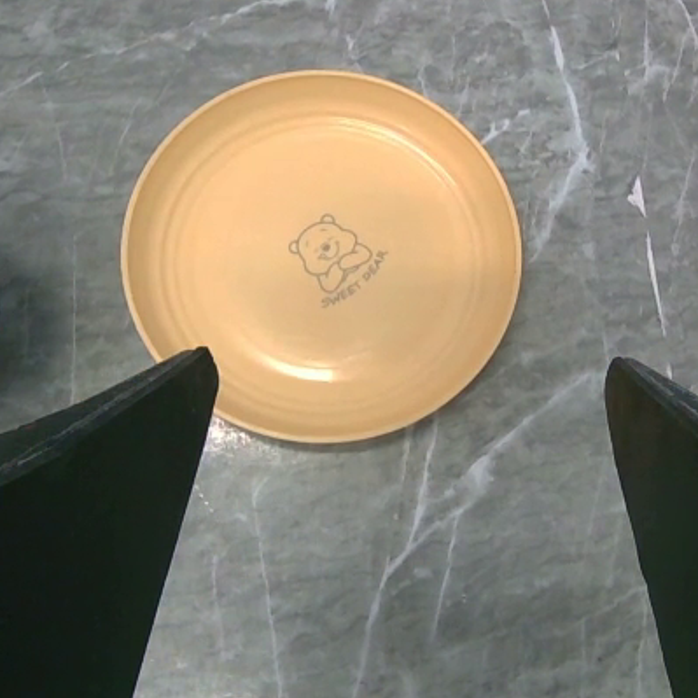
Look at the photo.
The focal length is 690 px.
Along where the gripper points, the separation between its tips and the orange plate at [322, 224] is 182 millimeters.
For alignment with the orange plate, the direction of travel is left.
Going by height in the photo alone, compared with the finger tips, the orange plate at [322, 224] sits higher.
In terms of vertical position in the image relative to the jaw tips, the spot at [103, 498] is further down.
